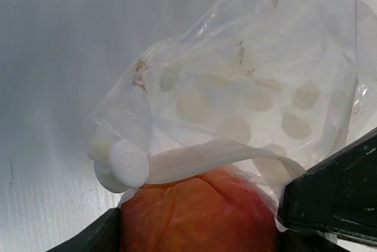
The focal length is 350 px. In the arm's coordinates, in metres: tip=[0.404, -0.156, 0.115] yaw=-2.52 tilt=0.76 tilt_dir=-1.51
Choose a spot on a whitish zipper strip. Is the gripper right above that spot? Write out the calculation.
Whitish zipper strip: pixel (215, 158)
Where the gripper would land: (203, 220)
Error right in the picture ≈ -0.005 m (measured parallel to the ground, though from here the point appears right of the landing spot)
Error up in the picture ≈ 0.031 m
Picture right, in the arm's axes = (cos(yaw), sin(yaw)) = (cos(-2.52), sin(-2.52)) = (-0.813, -0.582)
Picture up, in the arm's axes = (-sin(yaw), cos(yaw)) = (0.582, -0.813)
Move = error right × picture right + error up × picture up = -0.005 × (-0.813, -0.582) + 0.031 × (0.582, -0.813) = (0.022, -0.022) m
Target = tip + move = (0.404, -0.156) + (0.022, -0.022) = (0.426, -0.178) m
Length of the move = √(0.022² + (-0.022)²) = 0.031 m
Lined up (within 0.02 m)? 0.031 ≥ 0.02, so no
